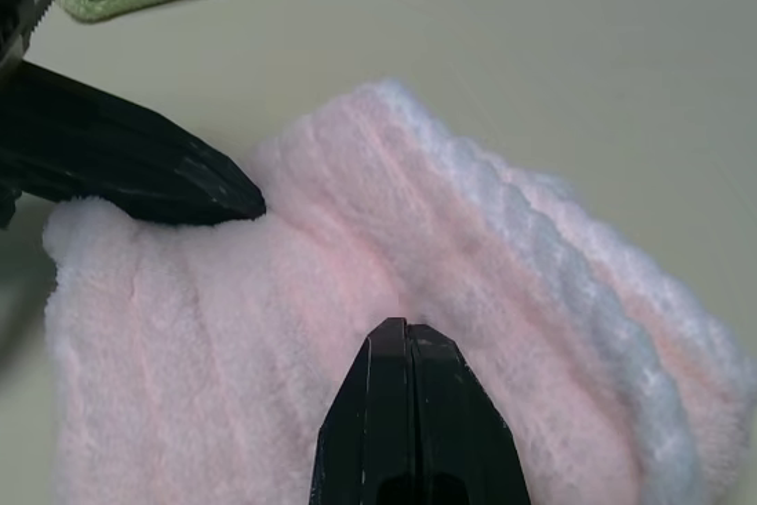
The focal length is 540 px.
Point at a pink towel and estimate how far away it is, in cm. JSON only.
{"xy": [206, 344], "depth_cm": 13.9}
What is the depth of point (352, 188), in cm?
16.0
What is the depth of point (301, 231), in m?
0.16
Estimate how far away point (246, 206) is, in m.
0.16
